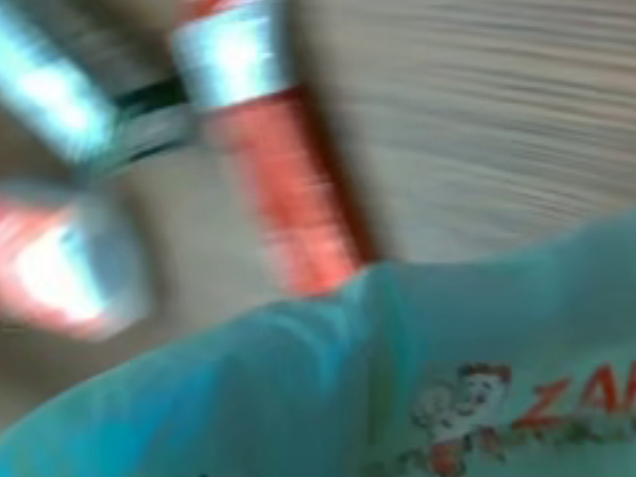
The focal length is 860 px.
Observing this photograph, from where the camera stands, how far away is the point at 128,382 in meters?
0.09

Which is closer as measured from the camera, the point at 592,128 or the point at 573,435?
the point at 573,435

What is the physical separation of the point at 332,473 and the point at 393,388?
0.046ft

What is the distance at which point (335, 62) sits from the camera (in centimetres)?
23.6

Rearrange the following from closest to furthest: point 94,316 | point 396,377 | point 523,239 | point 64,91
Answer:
point 396,377 → point 523,239 → point 64,91 → point 94,316

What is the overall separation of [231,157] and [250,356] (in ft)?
0.64

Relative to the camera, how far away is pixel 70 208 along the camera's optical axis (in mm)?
305

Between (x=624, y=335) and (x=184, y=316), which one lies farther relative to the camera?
(x=184, y=316)

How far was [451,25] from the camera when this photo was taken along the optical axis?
0.21 metres

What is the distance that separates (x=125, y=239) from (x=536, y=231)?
6.40 inches

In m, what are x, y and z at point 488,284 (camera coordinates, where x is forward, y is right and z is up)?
(0.105, 0.020, -0.006)

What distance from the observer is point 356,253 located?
0.26m

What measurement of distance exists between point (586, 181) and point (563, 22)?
0.04 metres

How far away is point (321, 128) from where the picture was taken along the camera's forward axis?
248 mm

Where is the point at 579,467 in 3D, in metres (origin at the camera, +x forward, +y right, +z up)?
(0.100, 0.030, -0.027)

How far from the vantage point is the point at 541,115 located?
208mm

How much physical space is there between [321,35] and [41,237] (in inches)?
5.46

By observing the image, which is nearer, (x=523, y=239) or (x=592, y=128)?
(x=592, y=128)

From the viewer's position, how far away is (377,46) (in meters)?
0.23

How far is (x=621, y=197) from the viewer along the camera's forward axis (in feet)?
0.67

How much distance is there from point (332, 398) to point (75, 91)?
0.636 ft

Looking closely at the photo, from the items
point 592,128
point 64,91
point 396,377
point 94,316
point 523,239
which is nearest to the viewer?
point 396,377

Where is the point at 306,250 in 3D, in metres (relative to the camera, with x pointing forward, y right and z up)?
(0.255, -0.004, -0.004)
